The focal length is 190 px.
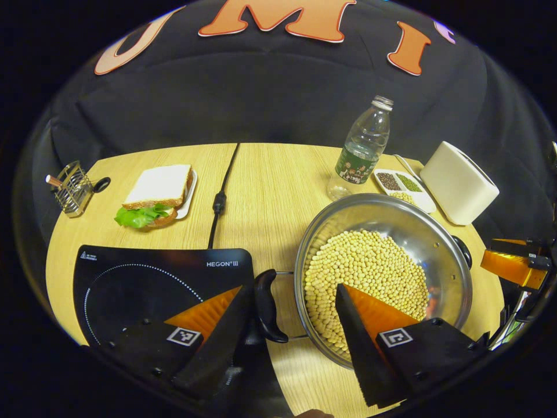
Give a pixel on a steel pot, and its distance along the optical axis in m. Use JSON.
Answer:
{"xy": [434, 232], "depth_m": 0.198}

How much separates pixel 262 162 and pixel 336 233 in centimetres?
26.0

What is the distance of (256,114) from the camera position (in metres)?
0.429

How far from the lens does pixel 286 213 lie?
30.3cm

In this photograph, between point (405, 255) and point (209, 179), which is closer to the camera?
point (405, 255)

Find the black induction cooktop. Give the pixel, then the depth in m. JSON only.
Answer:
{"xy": [152, 278], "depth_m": 0.151}

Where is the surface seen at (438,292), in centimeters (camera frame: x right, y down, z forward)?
(22.5, 13.6, 16.3)

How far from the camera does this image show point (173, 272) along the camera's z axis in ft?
0.529

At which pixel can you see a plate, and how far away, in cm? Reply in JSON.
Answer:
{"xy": [187, 203], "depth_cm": 27.6}

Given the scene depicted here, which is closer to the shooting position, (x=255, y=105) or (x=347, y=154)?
(x=347, y=154)

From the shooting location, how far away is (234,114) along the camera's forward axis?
42.3cm

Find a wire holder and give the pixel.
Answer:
[72, 188]

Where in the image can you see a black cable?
(221,195)

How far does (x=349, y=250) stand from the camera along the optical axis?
0.217 m

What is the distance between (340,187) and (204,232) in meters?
0.241

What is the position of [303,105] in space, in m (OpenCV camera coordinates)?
(0.060, -0.301, 0.407)

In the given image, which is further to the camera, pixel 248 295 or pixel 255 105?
pixel 255 105

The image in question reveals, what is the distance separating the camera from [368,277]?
196 millimetres

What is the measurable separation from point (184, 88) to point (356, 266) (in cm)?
56.3

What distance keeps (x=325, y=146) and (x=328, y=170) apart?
0.161 metres

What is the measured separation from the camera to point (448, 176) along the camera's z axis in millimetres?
324

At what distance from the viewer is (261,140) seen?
49.8 cm
